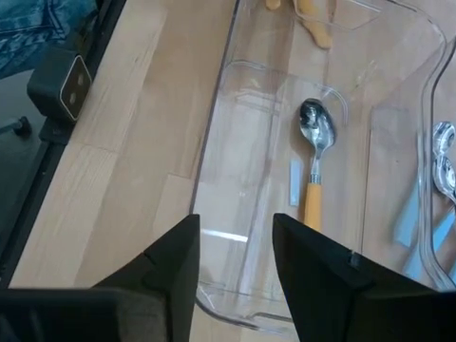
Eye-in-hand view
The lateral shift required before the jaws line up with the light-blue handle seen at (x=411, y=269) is 182 mm right.
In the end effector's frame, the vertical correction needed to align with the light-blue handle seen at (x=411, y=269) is 130 mm down.
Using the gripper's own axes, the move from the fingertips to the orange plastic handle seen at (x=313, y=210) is 85 mm right, 74 mm down and 153 mm forward.
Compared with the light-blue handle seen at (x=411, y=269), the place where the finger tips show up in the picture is higher.
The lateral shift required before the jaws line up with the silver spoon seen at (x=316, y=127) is 98 mm right.
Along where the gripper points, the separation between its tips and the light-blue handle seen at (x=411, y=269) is 141 mm.
